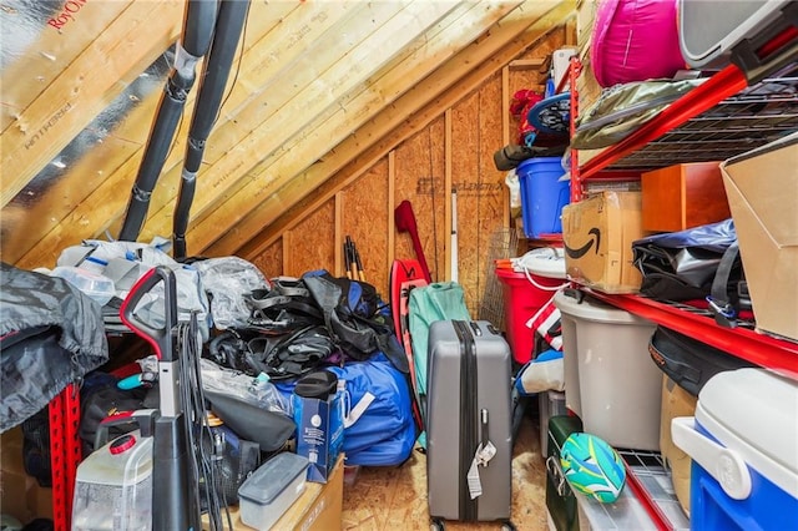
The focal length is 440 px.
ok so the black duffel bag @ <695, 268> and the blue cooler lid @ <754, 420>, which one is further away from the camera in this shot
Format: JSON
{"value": "black duffel bag"}
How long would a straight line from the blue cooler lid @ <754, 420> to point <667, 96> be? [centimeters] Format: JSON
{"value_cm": 81.1}
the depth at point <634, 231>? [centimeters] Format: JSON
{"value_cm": 137.1}
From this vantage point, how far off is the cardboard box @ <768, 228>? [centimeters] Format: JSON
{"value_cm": 81.8}
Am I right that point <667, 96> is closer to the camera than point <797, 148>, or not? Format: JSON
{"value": false}
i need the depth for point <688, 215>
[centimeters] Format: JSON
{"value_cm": 115.3}
